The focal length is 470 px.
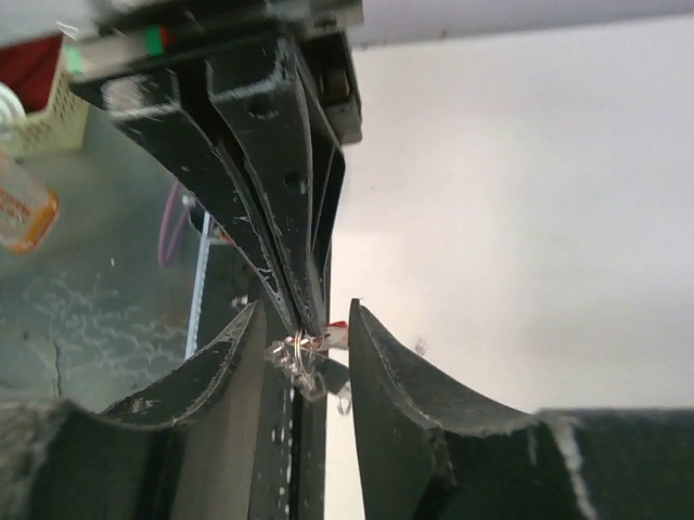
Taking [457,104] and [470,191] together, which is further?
[457,104]

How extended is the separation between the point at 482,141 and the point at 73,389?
0.575 metres

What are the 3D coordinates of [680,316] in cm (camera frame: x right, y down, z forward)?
(33.5, 5.7, 49.5)

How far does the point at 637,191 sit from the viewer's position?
0.550 meters

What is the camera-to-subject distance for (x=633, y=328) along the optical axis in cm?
49.5

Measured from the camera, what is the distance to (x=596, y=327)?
1.637 feet

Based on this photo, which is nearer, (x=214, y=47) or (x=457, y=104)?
(x=214, y=47)

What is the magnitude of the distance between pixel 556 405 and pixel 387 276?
0.213 meters

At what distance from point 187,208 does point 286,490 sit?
35.8 centimetres

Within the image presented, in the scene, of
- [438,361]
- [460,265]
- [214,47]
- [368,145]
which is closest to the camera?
[214,47]

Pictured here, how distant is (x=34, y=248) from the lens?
594mm

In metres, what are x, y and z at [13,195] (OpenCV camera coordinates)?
(-0.402, -0.078, 0.530)

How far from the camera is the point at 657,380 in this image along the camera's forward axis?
1.557 ft

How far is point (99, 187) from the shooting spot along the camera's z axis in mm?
623

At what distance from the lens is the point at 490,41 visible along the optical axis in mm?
655

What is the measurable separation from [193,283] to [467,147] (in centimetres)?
37.8

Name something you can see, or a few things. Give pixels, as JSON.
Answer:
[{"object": "dangling rings", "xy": [303, 361]}]

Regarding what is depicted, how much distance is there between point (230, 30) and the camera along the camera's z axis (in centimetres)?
11.0
